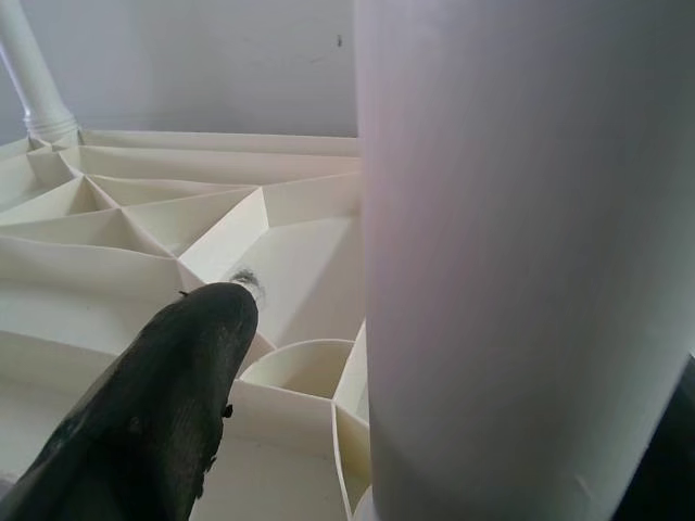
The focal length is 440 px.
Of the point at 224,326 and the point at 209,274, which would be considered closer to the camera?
the point at 224,326

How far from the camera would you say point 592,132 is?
0.04 metres

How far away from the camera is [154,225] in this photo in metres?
0.28

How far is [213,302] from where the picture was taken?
0.286 feet

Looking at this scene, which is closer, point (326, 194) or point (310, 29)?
point (326, 194)

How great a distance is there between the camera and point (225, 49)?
44.4 centimetres

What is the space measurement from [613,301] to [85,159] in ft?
1.48

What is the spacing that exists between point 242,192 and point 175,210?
44 mm

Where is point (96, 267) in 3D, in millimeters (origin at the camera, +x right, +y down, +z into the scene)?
(-137, 10, 245)

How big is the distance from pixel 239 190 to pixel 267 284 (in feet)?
0.29

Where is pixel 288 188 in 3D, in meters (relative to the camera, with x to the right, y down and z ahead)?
(-0.038, -0.042, 0.299)

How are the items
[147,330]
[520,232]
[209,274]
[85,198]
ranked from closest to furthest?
[520,232]
[147,330]
[209,274]
[85,198]

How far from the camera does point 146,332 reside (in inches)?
2.98

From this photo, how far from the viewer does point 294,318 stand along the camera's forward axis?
0.670ft

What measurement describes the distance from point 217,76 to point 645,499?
485 mm

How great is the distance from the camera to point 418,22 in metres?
0.04

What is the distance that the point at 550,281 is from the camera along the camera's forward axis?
44 mm

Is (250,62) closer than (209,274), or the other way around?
(209,274)

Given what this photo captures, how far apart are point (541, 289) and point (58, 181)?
1.440 ft

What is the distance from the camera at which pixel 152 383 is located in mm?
66

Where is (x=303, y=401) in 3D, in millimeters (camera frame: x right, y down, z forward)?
(-11, 43, 125)

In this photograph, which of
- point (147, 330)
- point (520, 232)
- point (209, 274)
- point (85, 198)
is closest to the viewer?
point (520, 232)

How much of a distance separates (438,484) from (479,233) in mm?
38
